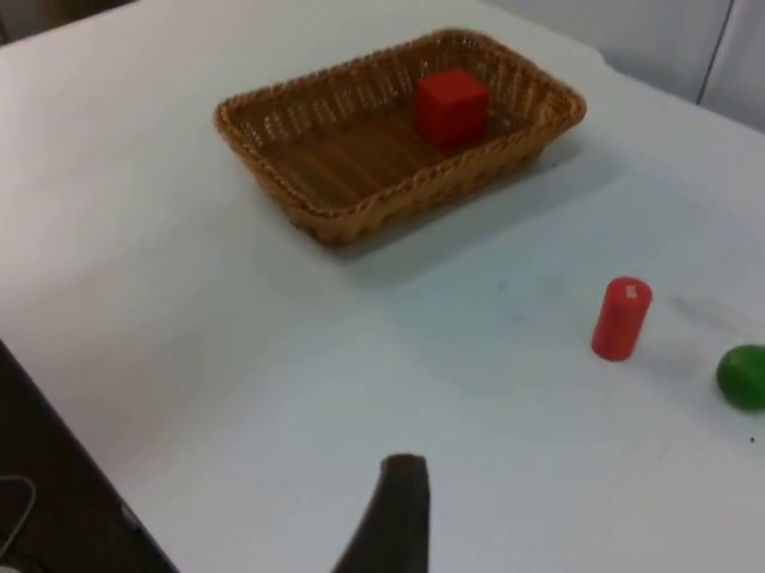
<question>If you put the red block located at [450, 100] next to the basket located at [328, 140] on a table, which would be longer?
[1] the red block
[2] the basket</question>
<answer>2</answer>
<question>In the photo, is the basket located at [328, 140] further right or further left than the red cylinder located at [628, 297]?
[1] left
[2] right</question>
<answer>1</answer>
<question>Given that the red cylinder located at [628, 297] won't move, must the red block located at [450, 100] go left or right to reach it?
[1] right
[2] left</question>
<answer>1</answer>
